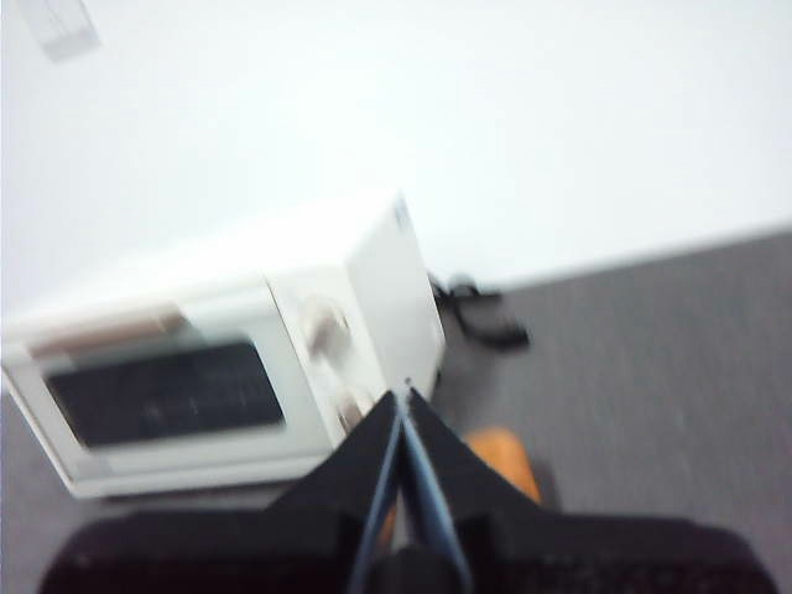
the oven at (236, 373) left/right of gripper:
Left
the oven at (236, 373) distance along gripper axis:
0.289 m
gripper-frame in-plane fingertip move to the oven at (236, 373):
Left 0.138 m, down 0.153 m
